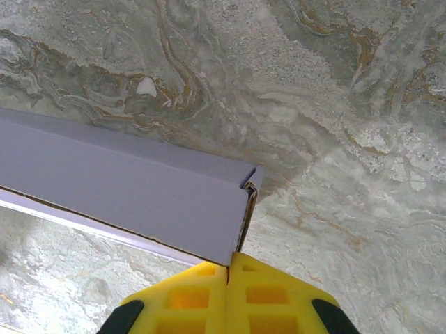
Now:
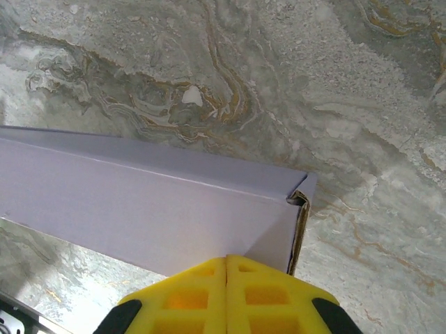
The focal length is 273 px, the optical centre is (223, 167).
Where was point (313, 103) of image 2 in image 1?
[257, 92]
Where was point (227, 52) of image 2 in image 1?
[178, 46]
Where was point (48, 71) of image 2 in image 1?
out of view
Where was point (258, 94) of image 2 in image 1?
[209, 84]
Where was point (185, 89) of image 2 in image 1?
[139, 80]
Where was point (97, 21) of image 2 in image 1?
[44, 11]
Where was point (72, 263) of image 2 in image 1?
[25, 261]
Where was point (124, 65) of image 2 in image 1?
[76, 57]
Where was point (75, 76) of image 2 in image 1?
[22, 67]
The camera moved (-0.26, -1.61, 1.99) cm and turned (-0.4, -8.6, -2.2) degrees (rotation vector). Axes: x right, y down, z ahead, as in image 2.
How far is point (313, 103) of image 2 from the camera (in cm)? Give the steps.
Same point in image 1: (257, 92)
Lens distortion: small
Corrected for the turn = (257, 92) rotated by (0.4, 8.6, 2.2) degrees = (303, 90)
Shift in y = 90 - 103 = -13 px
Pixels from centre = 90 - 167 = -77 px
Depth = (focal length × move down - pixels from centre × move ahead) / shift = (273 × (-1.61) - (-77) × 1.99) / (-13) = (-439.53 - (-153.23)) / (-13) = -286.3 / (-13) = 22.0 cm
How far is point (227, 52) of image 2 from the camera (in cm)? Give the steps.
Same point in image 1: (178, 46)
Lens distortion: small
Corrected for the turn = (178, 46) rotated by (0.4, 8.6, 2.2) degrees = (224, 44)
Shift in y = 44 - 52 = -8 px, too small to triangulate
Estimated depth ≈ 24.1 cm
